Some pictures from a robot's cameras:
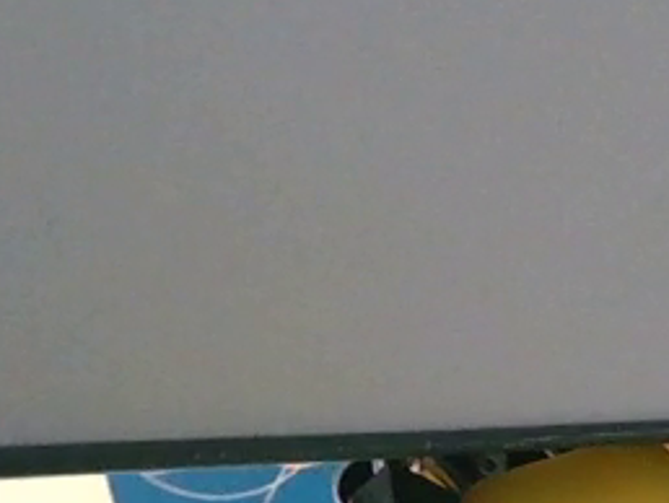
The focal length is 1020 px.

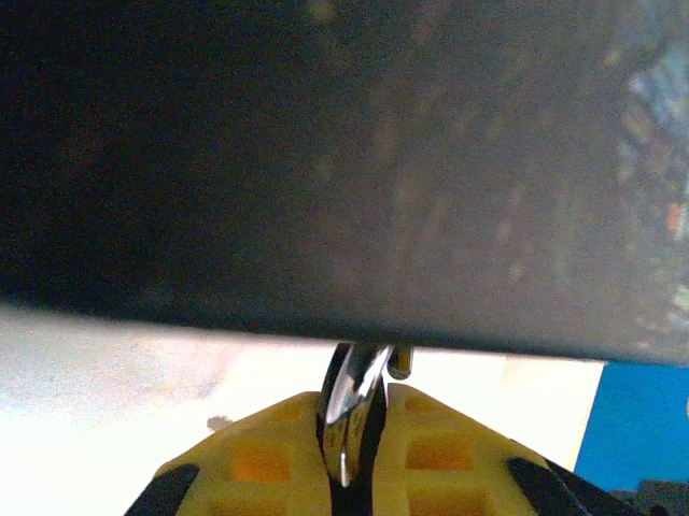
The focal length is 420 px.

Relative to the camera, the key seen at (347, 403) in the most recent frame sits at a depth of 0.070 metres.
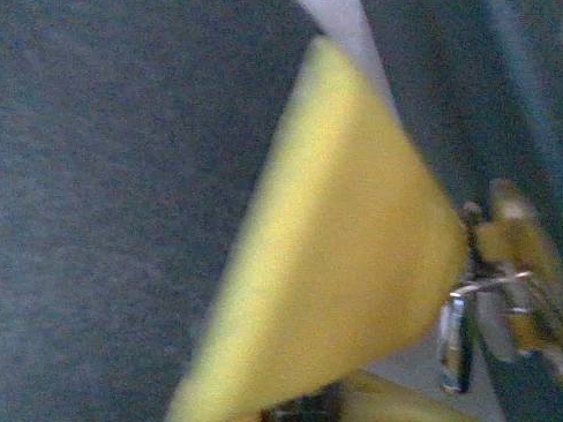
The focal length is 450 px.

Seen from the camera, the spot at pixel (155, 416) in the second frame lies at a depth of 0.126 metres.
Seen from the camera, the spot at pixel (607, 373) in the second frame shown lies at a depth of 0.615 metres.
